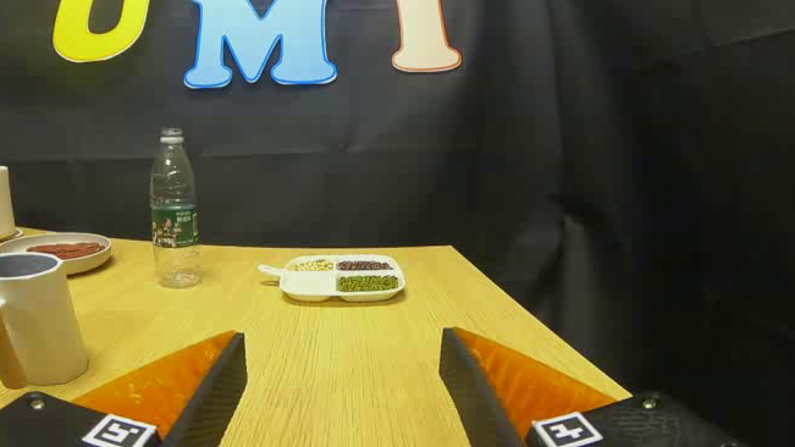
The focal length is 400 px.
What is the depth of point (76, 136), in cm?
81.3
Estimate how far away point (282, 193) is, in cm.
86.4
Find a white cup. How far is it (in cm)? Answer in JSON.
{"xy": [27, 290], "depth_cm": 19.4}
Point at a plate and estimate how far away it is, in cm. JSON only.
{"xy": [76, 265], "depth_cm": 46.9}
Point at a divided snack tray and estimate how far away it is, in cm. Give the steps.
Location: (304, 283)
Edge pixels: (277, 278), (404, 278)
Apparent size = 404 − 277 = 127 px
Physical size ≈ 16.1 cm
Distance = focal length × physical size / apparent size = 400 × 16.1 / 127 = 50.7 cm
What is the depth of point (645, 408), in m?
0.063
